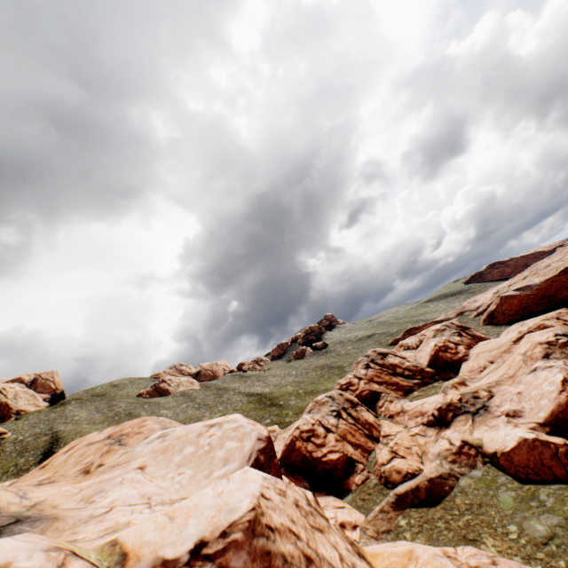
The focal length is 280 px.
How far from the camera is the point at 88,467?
17266 mm

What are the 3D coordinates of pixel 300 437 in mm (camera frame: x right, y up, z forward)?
(1922, -17924, 33250)

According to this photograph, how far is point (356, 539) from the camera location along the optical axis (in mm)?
23406

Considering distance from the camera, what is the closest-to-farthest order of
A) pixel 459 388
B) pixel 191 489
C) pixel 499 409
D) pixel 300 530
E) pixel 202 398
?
pixel 300 530, pixel 191 489, pixel 499 409, pixel 459 388, pixel 202 398

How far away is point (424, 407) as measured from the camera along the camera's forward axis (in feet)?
119

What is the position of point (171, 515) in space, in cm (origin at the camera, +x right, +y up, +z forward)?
(-352, -725, 891)

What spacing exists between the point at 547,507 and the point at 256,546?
945 inches

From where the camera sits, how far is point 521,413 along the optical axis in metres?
27.6

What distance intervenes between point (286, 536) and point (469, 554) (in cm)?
1306

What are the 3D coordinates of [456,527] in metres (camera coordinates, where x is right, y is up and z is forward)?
(12.88, -18.17, 21.19)

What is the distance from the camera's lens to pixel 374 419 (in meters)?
38.4

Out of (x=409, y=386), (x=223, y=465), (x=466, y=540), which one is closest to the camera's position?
(x=223, y=465)

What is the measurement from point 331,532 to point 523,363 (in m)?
32.6

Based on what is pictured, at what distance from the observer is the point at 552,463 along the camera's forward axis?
22094 millimetres

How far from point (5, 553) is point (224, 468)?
9.38 meters

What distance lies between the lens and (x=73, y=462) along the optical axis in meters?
18.4

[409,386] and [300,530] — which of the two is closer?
[300,530]

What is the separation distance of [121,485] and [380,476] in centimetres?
2541

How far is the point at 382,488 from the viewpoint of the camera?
91.3 feet

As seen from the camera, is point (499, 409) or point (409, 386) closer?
point (499, 409)

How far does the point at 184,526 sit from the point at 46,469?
1758 cm

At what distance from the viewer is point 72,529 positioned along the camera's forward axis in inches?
408
